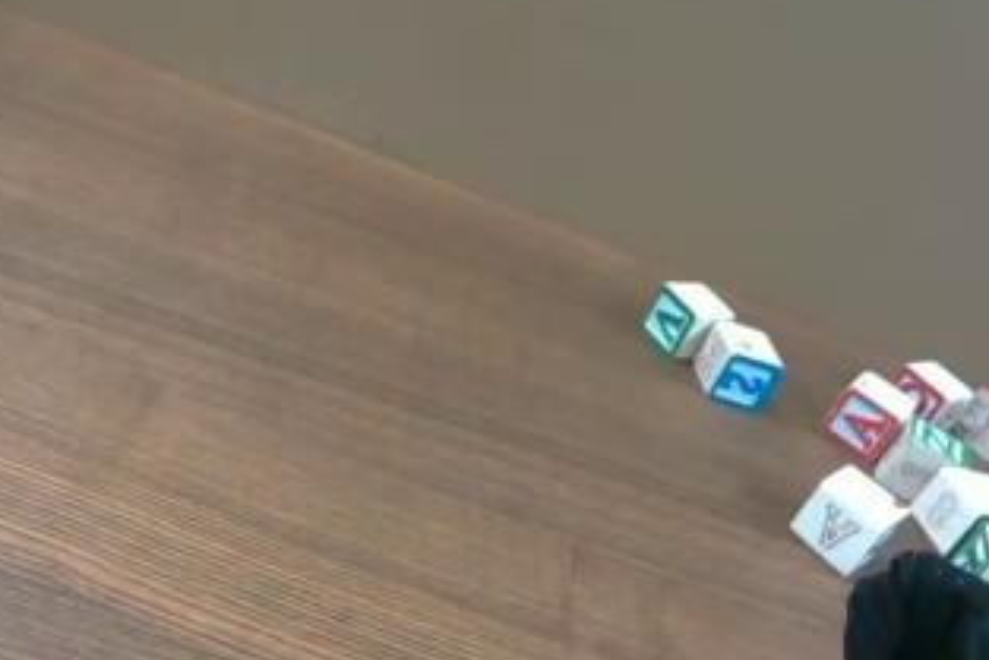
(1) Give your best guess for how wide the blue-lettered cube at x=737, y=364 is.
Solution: Edge to edge, the blue-lettered cube at x=737, y=364 spans 0.039 meters.
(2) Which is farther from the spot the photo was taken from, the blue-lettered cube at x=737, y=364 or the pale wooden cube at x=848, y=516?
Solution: Given the blue-lettered cube at x=737, y=364 and the pale wooden cube at x=848, y=516, the farther one from the lens is the blue-lettered cube.
